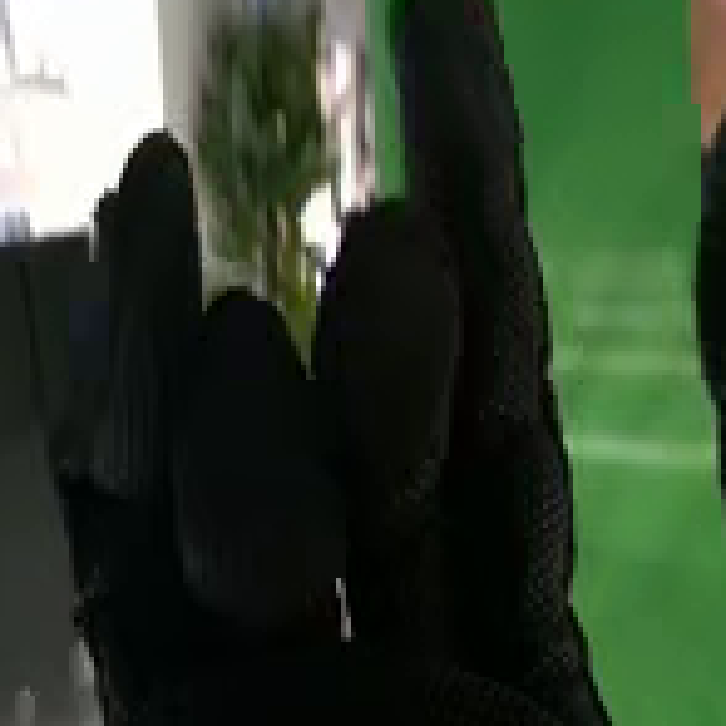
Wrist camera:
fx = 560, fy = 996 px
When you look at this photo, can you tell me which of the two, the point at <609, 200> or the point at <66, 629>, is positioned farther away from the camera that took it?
point at <609, 200>
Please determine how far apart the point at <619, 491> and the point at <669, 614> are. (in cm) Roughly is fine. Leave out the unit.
21
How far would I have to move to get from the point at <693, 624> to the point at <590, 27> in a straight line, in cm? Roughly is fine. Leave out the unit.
85
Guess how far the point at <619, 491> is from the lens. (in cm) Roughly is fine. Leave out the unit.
141
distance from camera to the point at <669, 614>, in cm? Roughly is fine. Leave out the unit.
139
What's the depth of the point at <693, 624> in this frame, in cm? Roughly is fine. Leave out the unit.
137
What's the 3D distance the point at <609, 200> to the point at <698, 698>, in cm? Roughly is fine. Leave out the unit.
72
